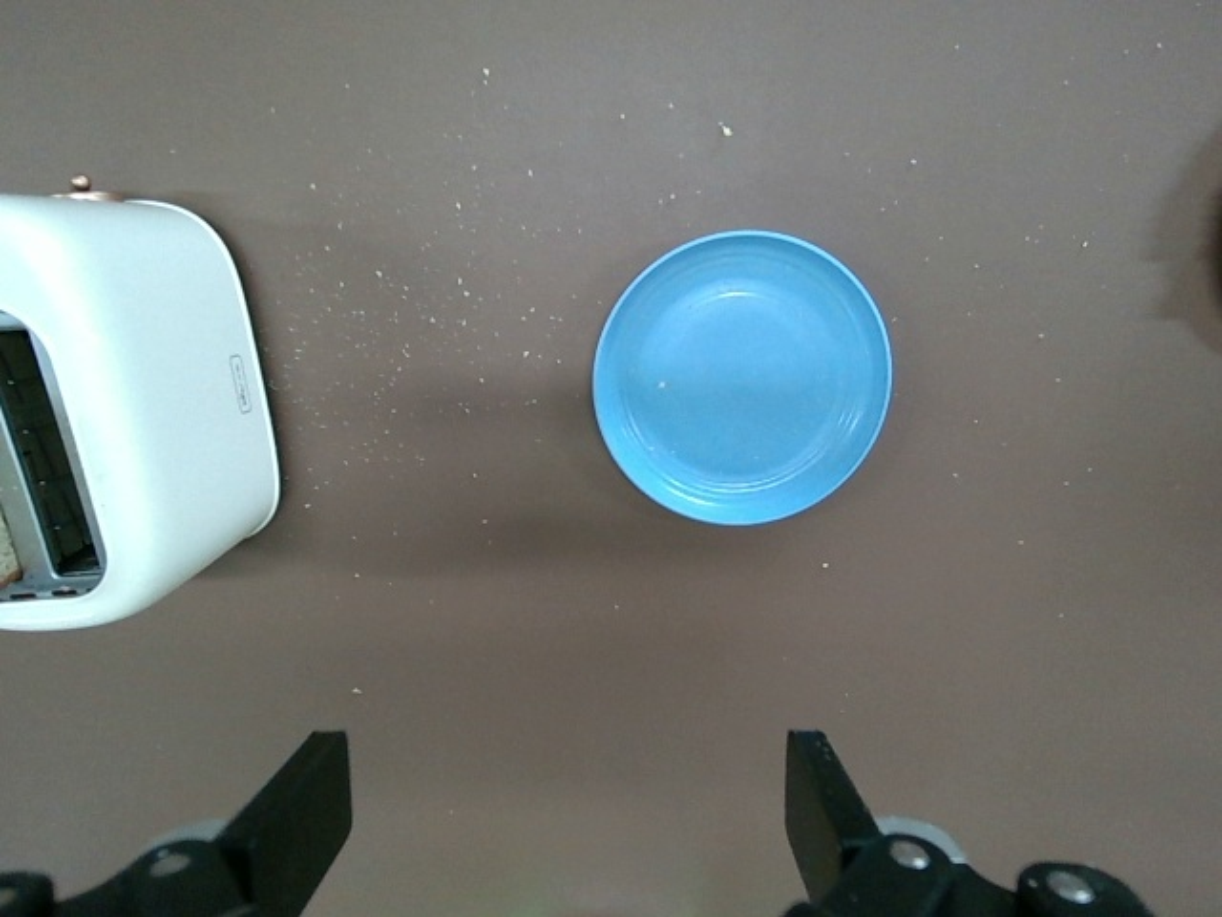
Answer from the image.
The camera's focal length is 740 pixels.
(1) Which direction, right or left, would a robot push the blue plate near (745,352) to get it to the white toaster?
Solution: Left
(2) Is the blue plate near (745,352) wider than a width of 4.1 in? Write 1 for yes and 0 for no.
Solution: 1
